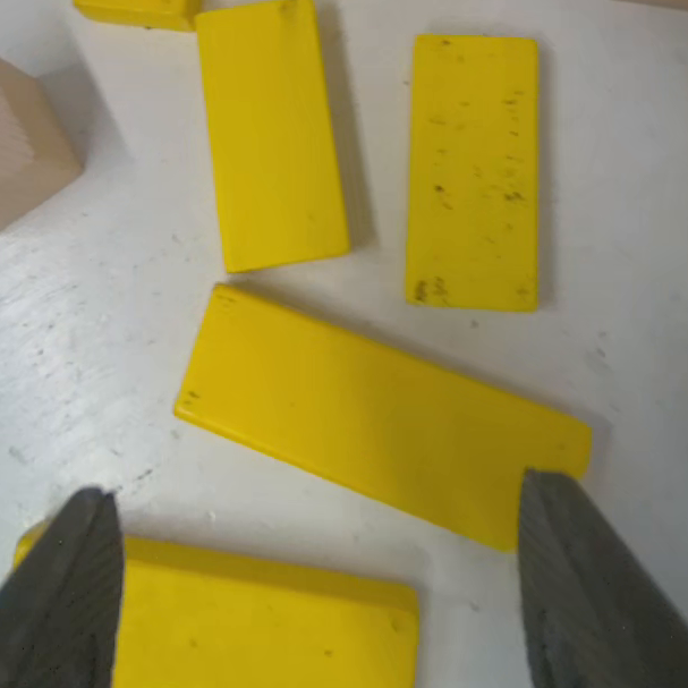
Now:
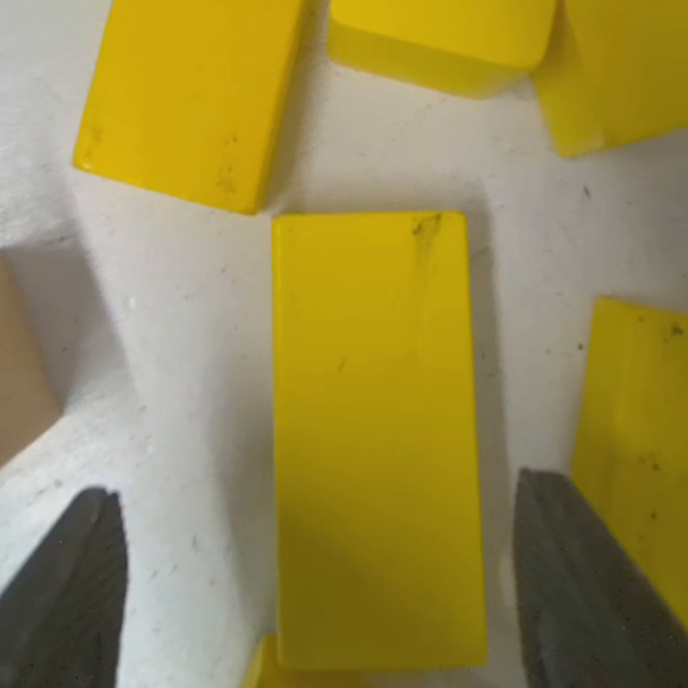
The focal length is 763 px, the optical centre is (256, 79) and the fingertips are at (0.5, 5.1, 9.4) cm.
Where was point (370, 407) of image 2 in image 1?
[262, 116]
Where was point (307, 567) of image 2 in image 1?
[235, 212]
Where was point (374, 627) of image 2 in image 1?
[279, 239]
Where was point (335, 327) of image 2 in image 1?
[238, 70]
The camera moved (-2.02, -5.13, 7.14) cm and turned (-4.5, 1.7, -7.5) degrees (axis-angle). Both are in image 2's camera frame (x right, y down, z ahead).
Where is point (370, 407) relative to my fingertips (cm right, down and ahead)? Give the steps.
In image 1: (262, 116)
Lens distortion: small
Without the rotation = (262, 116) rotated by (4.5, -1.7, 7.5) degrees = (238, 55)
Disparity in y = 55 - 407 = -352 px
Pixels from centre = 55 - 79 = -24 px
Depth = (focal length * move down - pixels from centre * move ahead) / disparity = (763 * (-5.13) - (-24) * 7.14) / (-352) = (-3914.19 - (-171.36)) / (-352) = -3742.83 / (-352) = 10.6 cm
Right of the camera: about 1.6 cm
Down from the camera: about 4.3 cm
Offset = (right, down, depth) - fingertips = (1.6, 4.3, 10.6) - (0.5, 5.1, 9.4) = (1.1, -0.8, 1.2) cm
Between the fingers? maybe
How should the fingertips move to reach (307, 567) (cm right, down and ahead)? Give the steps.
In image 1: (235, 212)
Lens distortion: small
Without the rotation = (235, 212) rotated by (4.5, -1.7, 7.5) degrees = (200, 146)
Disparity in y = 146 - 567 = -421 px
Pixels from centre = 146 - 79 = 67 px
Depth = (focal length * move down - pixels from centre * move ahead) / disparity = (763 * (-5.13) - 67 * 7.14) / (-421) = (-3914.19 - 478.38) / (-421) = -4392.57 / (-421) = 10.4 cm
Right of the camera: about 0.7 cm
Down from the camera: about 6.2 cm
Offset = (right, down, depth) - fingertips = (0.7, 6.2, 10.4) - (0.5, 5.1, 9.4) = (0.2, 1.1, 1.0) cm
Between the fingers? maybe
